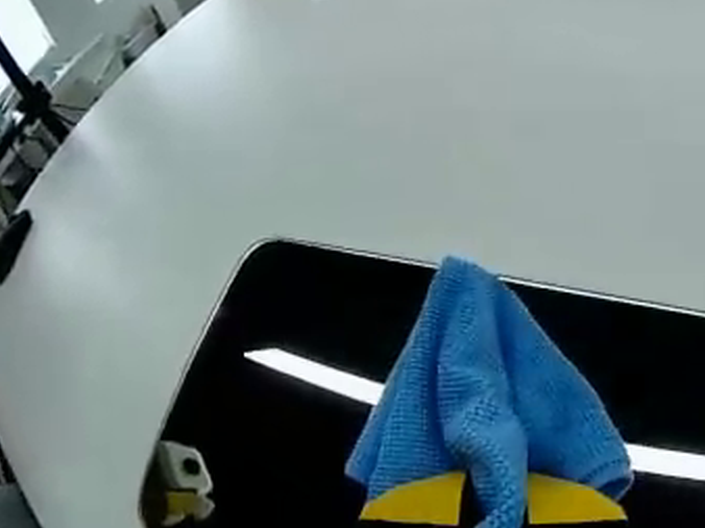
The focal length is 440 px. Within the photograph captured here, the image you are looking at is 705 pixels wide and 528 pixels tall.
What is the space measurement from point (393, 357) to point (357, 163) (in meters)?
0.118

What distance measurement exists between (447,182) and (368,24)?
234 mm

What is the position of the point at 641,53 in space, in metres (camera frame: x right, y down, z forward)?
(0.170, -0.137, 0.207)

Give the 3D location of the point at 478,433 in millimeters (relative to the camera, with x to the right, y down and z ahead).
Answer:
(27, 38, 89)

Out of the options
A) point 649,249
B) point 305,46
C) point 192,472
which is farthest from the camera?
point 305,46

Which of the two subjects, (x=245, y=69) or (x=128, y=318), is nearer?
(x=128, y=318)

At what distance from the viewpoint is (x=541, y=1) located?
0.283 meters

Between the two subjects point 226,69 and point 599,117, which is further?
point 226,69

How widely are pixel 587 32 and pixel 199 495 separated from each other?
0.345 m

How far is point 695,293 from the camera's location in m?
0.123

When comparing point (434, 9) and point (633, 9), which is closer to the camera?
point (633, 9)

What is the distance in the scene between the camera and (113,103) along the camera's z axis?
58.0 centimetres

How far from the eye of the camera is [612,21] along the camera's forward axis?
0.237 m

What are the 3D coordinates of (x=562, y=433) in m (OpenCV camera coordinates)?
(0.049, 0.041, 0.092)

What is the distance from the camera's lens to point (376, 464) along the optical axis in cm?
10.8

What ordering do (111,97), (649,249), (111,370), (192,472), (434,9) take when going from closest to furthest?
(649,249) < (192,472) < (111,370) < (434,9) < (111,97)

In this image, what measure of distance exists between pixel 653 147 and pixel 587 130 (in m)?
0.035

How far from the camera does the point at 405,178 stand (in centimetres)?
21.3

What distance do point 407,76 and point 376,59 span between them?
0.045 m

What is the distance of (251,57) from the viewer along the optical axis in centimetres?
40.9

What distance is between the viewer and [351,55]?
32.1 cm

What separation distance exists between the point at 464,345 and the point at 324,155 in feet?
0.565

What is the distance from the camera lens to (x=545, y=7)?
275 mm
